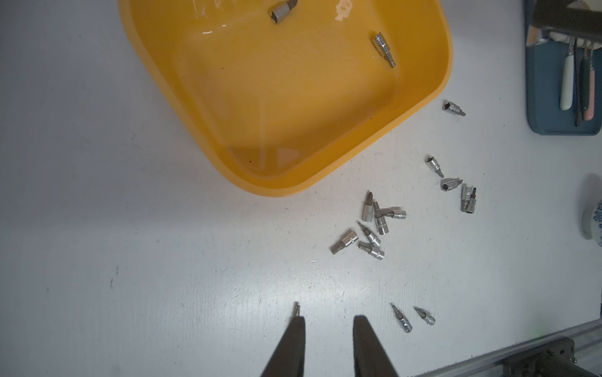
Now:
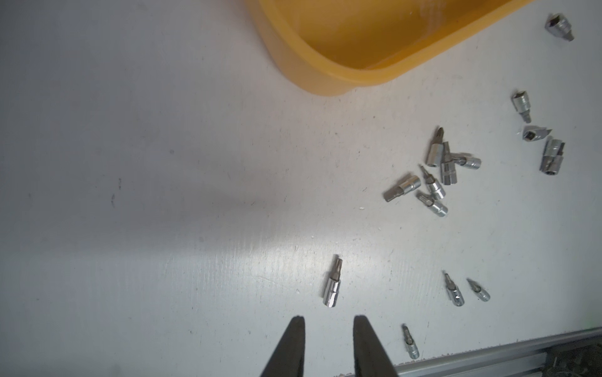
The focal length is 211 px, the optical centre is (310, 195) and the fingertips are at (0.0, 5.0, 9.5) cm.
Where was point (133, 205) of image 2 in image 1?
[126, 285]
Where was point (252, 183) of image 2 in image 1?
[221, 255]
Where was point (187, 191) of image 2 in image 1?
[169, 268]
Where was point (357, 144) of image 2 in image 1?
[304, 214]
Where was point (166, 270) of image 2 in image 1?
[153, 334]
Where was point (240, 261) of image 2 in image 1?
[214, 318]
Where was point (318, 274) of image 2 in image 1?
[281, 321]
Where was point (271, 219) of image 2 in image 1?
[239, 280]
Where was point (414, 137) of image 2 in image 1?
[350, 202]
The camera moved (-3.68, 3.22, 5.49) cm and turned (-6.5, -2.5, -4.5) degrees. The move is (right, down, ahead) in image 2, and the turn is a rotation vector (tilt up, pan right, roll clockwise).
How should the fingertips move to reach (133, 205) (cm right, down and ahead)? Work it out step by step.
In image 1: (126, 285)
Lens distortion: small, but non-square pixels can throw off triangulation
Depth ≈ 14.0 cm
Right of the camera = (x − centre x) × depth / focal length = (133 − 310) × 14.0 / 211 = -11.7 cm
Down from the camera = (y − centre y) × depth / focal length = (205 − 195) × 14.0 / 211 = 0.7 cm
From the fingertips = (right, down, depth) − fingertips = (-11.7, 0.7, 14.0) − (0.0, 5.0, 9.5) = (-11.7, -4.3, 4.5) cm
Between the fingers? no
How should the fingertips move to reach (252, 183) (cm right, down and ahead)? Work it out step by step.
In image 1: (221, 255)
Lens distortion: small, but non-square pixels can throw off triangulation
Depth ≈ 15.9 cm
Right of the camera = (x − centre x) × depth / focal length = (252 − 310) × 15.9 / 211 = -4.4 cm
Down from the camera = (y − centre y) × depth / focal length = (183 − 195) × 15.9 / 211 = -0.9 cm
From the fingertips = (right, down, depth) − fingertips = (-4.4, -0.9, 15.9) − (0.0, 5.0, 9.5) = (-4.4, -5.9, 6.4) cm
Between the fingers? no
